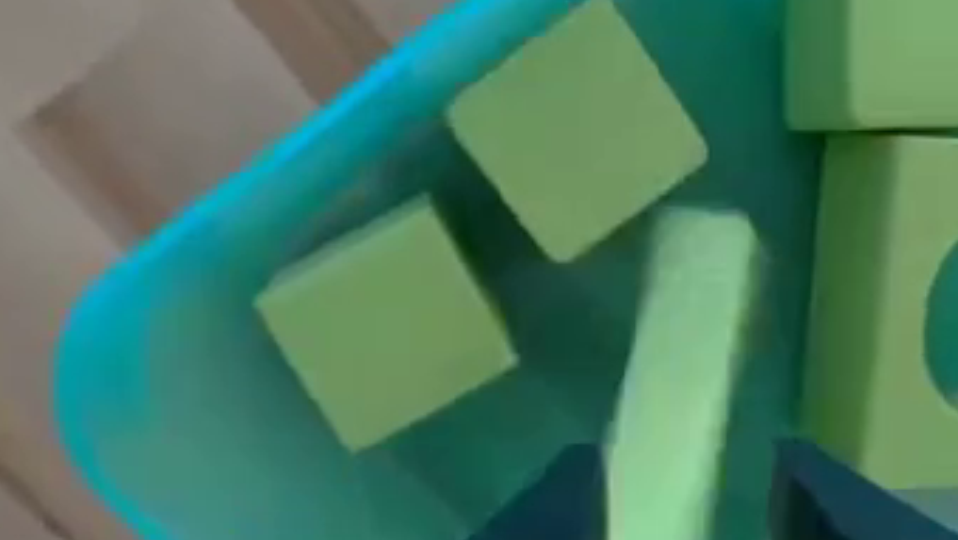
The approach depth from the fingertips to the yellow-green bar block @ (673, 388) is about 0.03 m.
